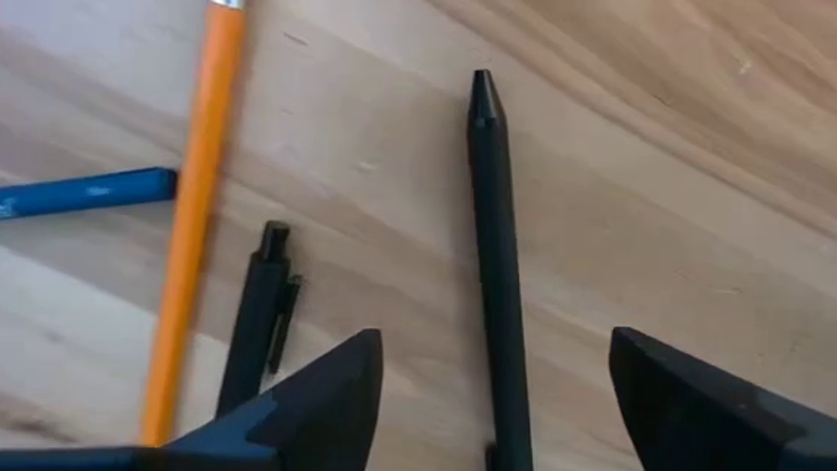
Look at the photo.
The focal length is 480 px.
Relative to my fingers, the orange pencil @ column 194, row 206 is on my left.
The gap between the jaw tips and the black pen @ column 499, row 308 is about 20 millimetres.
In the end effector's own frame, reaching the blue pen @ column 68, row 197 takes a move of 108 millimetres to the left, 31 millimetres up and 20 millimetres forward.
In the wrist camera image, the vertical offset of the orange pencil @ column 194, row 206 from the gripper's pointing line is 28 millimetres up.
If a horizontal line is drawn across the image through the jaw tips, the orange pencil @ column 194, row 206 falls above it.
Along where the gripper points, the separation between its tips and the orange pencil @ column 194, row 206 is 21 millimetres.
